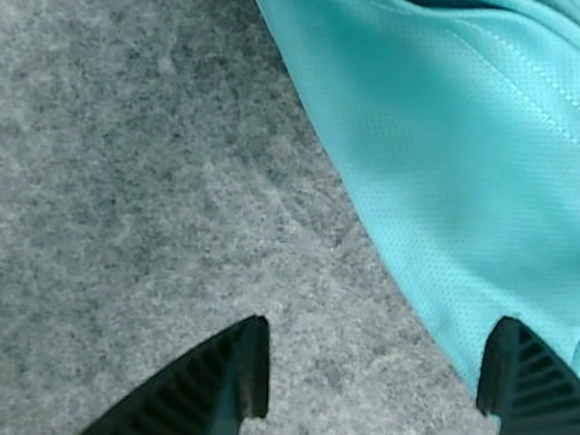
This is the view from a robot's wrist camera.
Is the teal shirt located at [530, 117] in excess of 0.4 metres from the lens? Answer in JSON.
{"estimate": false}
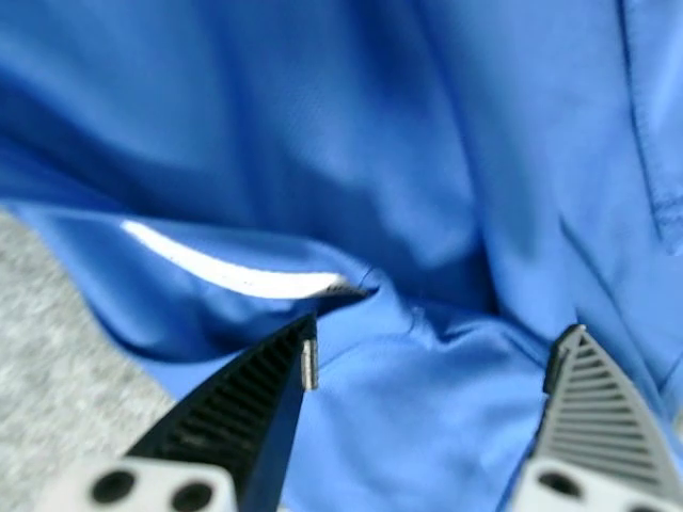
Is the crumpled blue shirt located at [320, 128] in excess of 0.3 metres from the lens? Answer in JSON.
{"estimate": false}
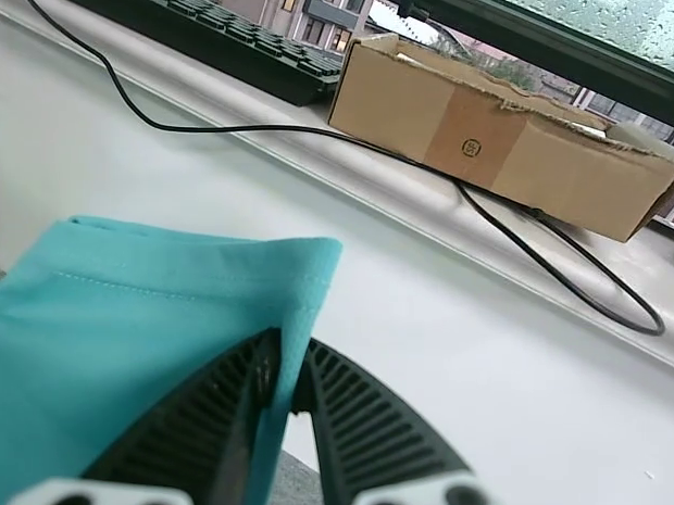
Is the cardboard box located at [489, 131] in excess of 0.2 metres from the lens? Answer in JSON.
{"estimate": true}
